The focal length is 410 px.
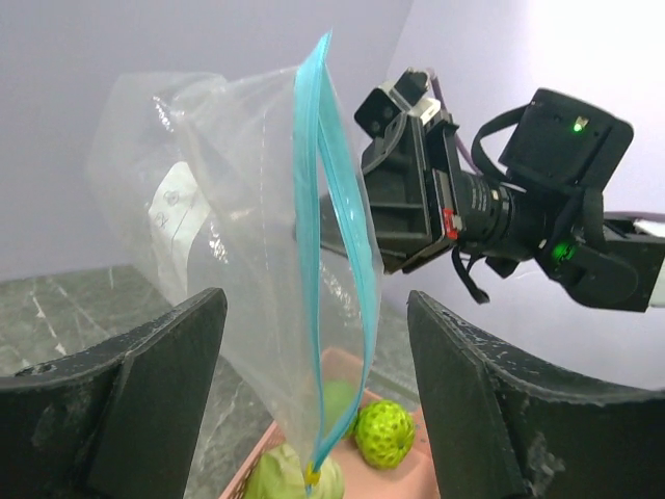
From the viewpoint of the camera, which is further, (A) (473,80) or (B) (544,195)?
(A) (473,80)

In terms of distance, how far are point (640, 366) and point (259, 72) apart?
801mm

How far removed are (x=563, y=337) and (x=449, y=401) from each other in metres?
0.747

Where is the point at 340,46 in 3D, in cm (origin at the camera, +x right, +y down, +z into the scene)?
(1.7, -39.8, 78.3)

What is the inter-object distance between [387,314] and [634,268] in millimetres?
601

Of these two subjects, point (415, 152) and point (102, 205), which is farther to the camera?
point (102, 205)

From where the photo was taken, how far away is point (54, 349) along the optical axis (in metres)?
0.506

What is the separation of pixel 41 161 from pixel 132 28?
0.214m

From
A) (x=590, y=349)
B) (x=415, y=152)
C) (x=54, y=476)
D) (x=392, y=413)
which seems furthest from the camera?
(x=590, y=349)

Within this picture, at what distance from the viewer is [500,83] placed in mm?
751

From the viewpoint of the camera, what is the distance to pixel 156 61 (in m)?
0.569

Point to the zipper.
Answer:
[313, 261]

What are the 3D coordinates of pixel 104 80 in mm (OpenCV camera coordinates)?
(-302, -229, 536)

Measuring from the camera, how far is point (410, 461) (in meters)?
0.532

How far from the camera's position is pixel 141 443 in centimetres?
8.8

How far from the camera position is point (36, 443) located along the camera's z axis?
0.058 metres

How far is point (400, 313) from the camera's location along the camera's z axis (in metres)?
0.892

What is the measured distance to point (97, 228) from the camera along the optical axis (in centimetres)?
63.9
